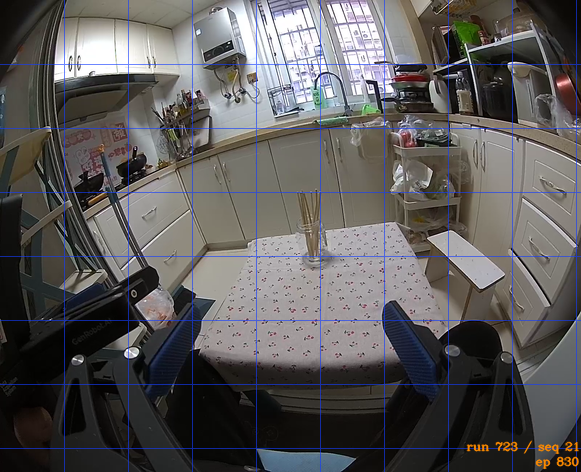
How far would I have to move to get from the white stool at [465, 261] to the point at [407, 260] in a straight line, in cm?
Roughly 38.8 cm.

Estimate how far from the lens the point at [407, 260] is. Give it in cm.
53.8 cm from the camera.

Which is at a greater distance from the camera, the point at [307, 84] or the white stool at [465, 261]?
Probably the point at [307, 84].

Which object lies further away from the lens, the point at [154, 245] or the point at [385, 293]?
The point at [154, 245], I'd say.

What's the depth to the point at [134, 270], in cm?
The depth is 106.6 cm.

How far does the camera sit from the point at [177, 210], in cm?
Roughly 147.3 cm.

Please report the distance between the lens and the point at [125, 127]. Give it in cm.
I'd say 139.7 cm.

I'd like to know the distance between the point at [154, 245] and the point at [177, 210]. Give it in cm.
Straight line: 34.7 cm.

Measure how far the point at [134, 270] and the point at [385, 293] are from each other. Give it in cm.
Close to 128.5 cm.

